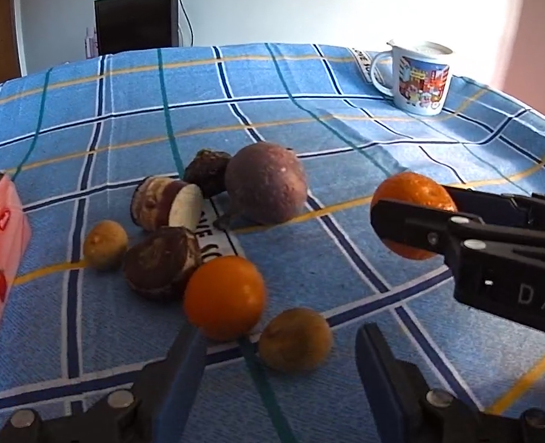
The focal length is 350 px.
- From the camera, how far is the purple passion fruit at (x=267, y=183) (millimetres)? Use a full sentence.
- The purple passion fruit at (x=267, y=183) appears at a camera distance of 185 millimeters.
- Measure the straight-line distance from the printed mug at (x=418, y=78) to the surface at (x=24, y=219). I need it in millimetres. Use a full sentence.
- The distance from the printed mug at (x=418, y=78) to the surface at (x=24, y=219) is 458 millimeters.
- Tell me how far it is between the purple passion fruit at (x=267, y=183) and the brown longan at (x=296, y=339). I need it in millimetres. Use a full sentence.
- The segment joining the purple passion fruit at (x=267, y=183) and the brown longan at (x=296, y=339) has a length of 90 millimeters.
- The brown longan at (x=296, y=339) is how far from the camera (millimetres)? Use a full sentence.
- Along the camera's viewing axis, the brown longan at (x=296, y=339) is 123 millimeters out.
